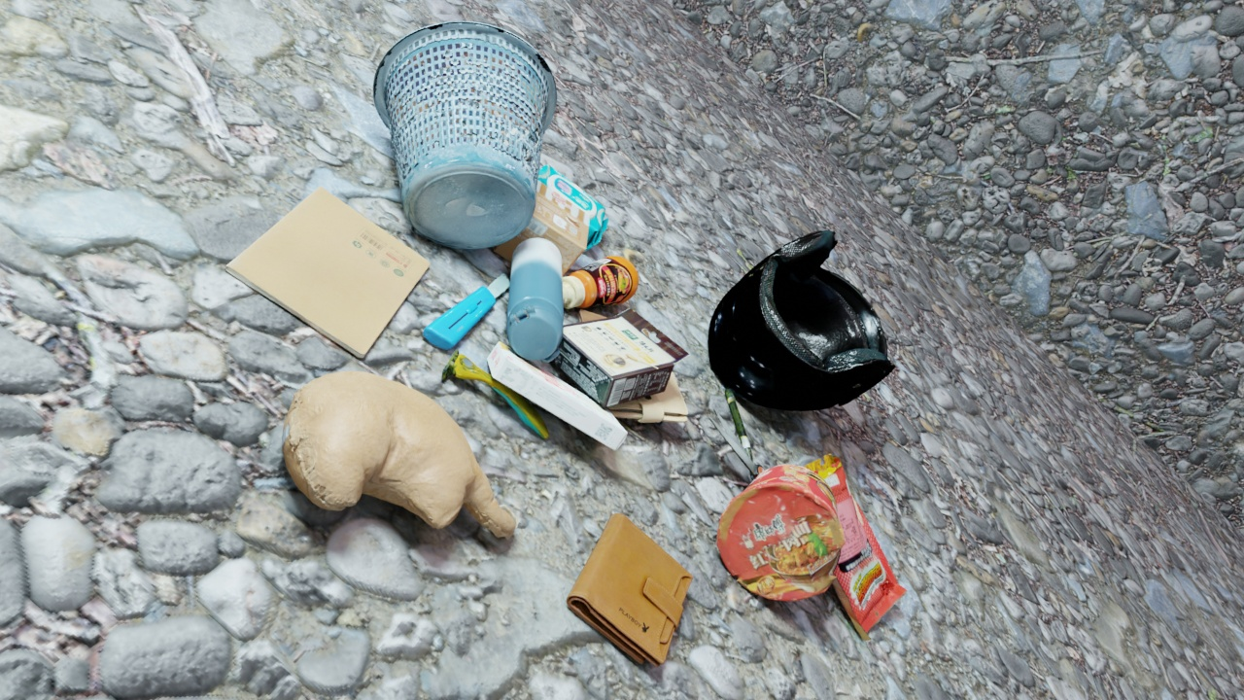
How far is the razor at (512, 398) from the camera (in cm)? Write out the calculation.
Edges: (445, 366), (548, 433)
Real size parallel to the image plane ≈ 12.8 cm
Size in the image = √((548 − 445)² + (433 − 366)²) = 123 px
Focal length ≈ 890 px
Depth = focal length × real size ÷ size in the image = 890 × 12.8 ÷ 123 = 92.6 cm
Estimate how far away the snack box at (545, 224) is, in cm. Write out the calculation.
Edges: (552, 181), (500, 256)
Real size parallel to the image plane ≈ 11.8 cm
Size in the image = √((552 − 500)² + (256 − 181)²) = 91 px
Depth = focal length × real size ÷ size in the image = 890 × 11.8 ÷ 91 = 115.4 cm
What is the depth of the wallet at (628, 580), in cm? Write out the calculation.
Edges: (589, 556), (678, 626)
Real size parallel to the image plane ≈ 10.8 cm
Size in the image = √((678 − 589)² + (626 − 556)²) = 113 px
Depth = focal length × real size ÷ size in the image = 890 × 10.8 ÷ 113 = 85.1 cm
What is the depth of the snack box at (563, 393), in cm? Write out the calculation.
Edges: (489, 354), (624, 440)
Real size parallel to the image plane ≈ 17.2 cm
Size in the image = √((624 − 489)² + (440 − 354)²) = 160 px
Depth = focal length × real size ÷ size in the image = 890 × 17.2 ÷ 160 = 95.7 cm
